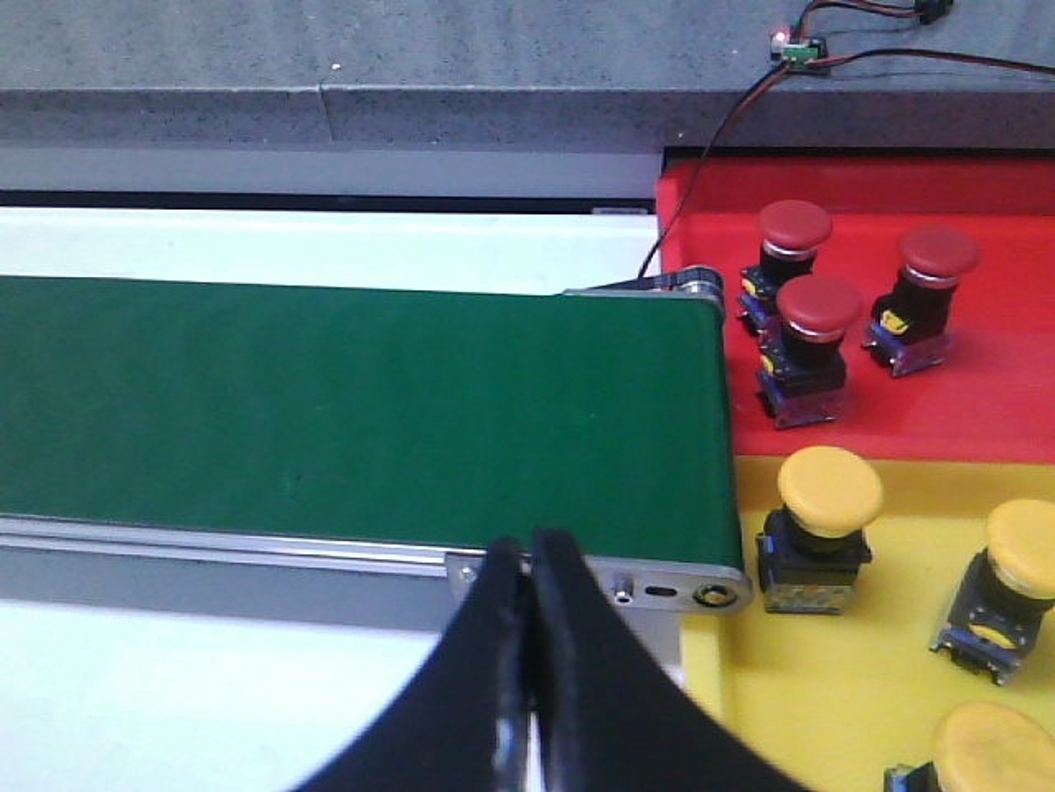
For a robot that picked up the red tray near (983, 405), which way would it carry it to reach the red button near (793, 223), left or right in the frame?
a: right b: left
b
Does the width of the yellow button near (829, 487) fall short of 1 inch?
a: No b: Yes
a
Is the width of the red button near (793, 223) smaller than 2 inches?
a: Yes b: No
a
